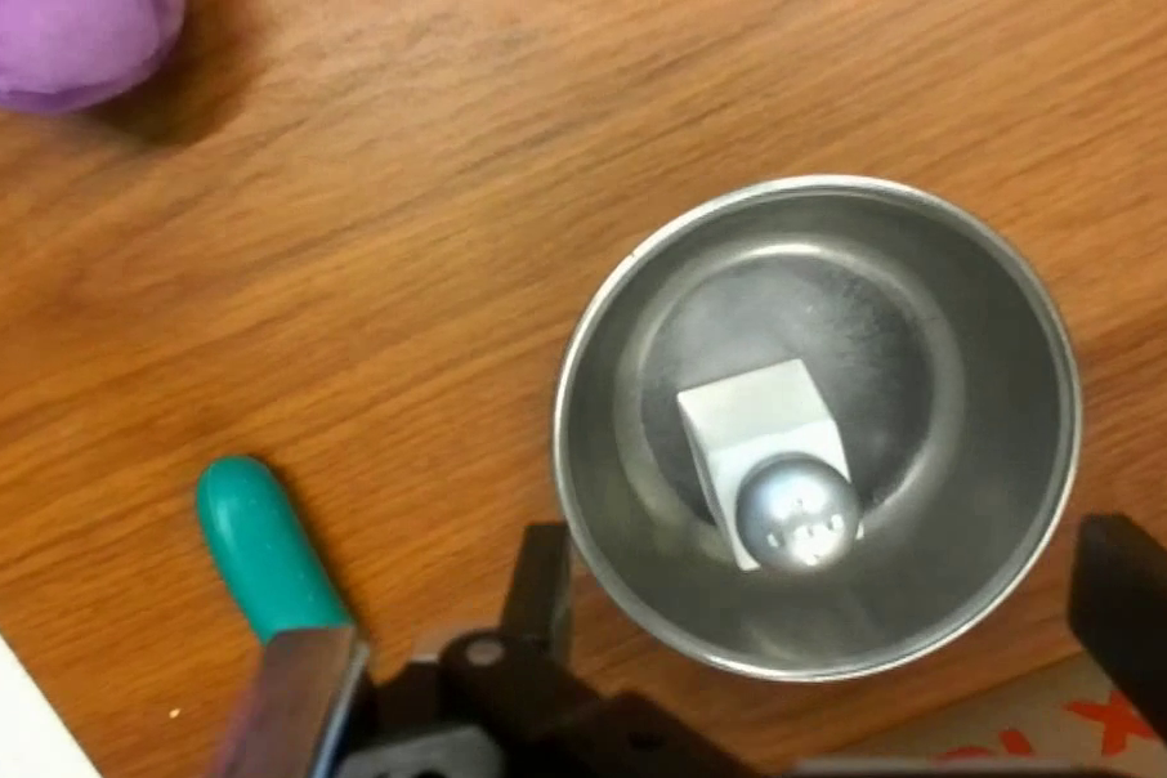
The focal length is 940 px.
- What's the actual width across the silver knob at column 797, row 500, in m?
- Around 0.029m, I'd say.
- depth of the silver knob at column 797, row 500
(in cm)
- 22.0cm, roughly.
